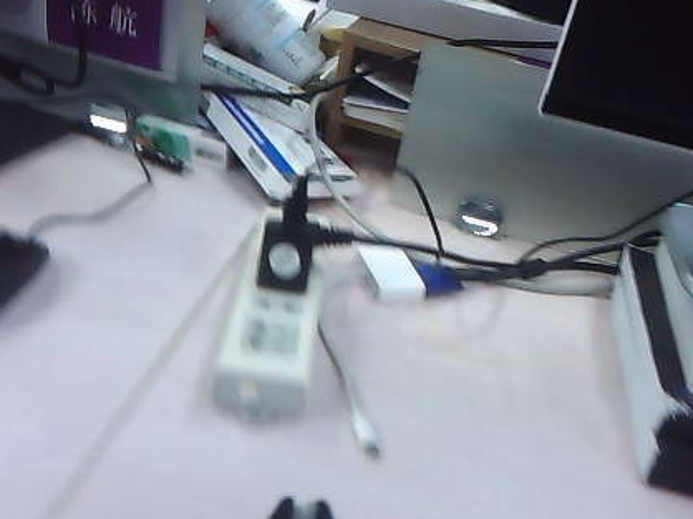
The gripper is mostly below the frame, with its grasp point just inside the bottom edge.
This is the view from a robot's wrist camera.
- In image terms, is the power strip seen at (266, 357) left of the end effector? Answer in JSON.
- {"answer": true}
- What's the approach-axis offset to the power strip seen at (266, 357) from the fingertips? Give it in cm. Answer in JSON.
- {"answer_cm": 28.3}
